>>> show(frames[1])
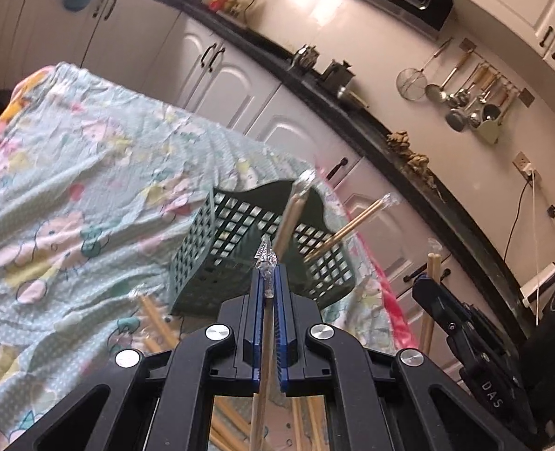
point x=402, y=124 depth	120.0 cm
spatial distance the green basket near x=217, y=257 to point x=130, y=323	11.5 cm
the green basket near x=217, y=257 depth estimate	22.6 cm
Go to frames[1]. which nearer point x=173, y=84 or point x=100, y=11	Point x=100, y=11
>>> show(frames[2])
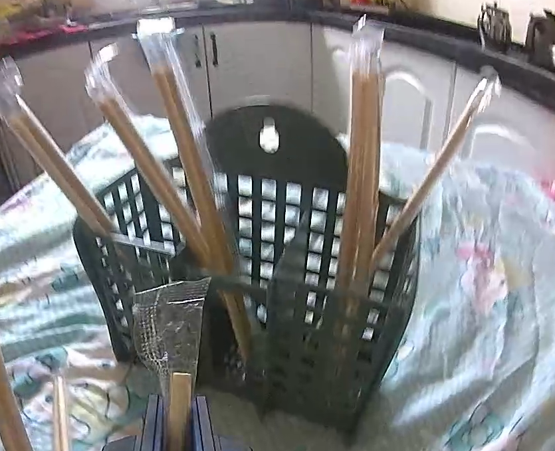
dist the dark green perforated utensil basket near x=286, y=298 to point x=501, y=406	18.9 cm
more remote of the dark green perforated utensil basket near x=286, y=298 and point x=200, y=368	Point x=200, y=368
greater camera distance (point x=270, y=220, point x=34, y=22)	Point x=34, y=22
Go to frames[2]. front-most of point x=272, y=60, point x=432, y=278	Point x=432, y=278
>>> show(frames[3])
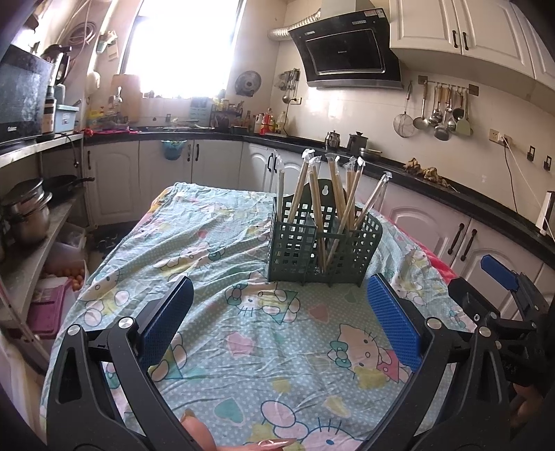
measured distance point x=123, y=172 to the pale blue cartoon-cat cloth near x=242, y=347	144.9 cm
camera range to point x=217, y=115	183.3 cm
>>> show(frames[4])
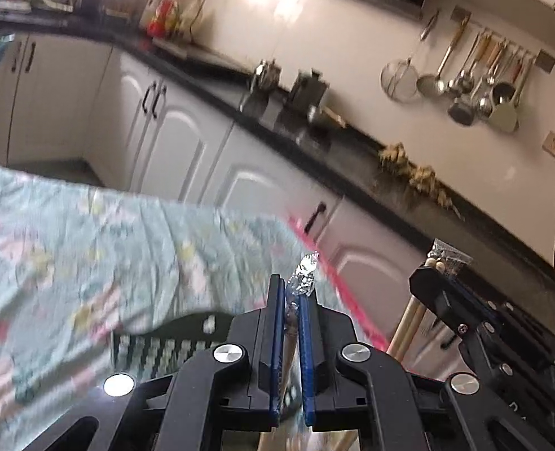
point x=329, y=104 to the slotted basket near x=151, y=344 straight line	127.4 cm
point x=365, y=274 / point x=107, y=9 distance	179.4 cm
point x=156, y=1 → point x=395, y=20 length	124.1 cm
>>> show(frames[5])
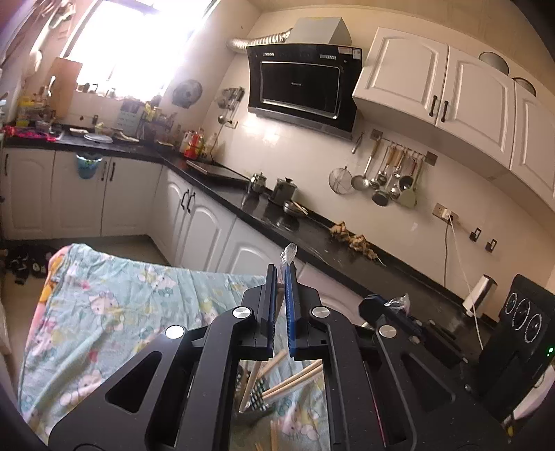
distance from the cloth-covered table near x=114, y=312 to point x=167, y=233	105.0 cm
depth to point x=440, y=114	67.6 cm
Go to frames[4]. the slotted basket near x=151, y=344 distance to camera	29.2 cm
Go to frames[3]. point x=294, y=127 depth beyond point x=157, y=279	164.0 cm
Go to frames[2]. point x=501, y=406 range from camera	23.7 cm
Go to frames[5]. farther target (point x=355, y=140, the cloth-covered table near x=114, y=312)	Point x=355, y=140
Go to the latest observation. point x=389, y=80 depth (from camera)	79.5 cm
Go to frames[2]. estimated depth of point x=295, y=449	21.0 cm
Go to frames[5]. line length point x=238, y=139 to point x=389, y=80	127.4 cm
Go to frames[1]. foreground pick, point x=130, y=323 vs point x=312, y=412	Point x=130, y=323
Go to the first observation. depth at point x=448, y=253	70.3 cm
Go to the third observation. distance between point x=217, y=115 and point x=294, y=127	76.4 cm
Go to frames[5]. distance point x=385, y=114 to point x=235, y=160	120.8 cm
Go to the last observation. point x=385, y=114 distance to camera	91.8 cm
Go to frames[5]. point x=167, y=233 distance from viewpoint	132.4 cm
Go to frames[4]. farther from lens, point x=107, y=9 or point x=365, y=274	Point x=107, y=9
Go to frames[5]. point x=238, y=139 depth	170.4 cm
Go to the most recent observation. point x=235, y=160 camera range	170.7 cm
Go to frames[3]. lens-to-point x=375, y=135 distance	130.9 cm
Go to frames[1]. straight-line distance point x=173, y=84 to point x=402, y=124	112.9 cm
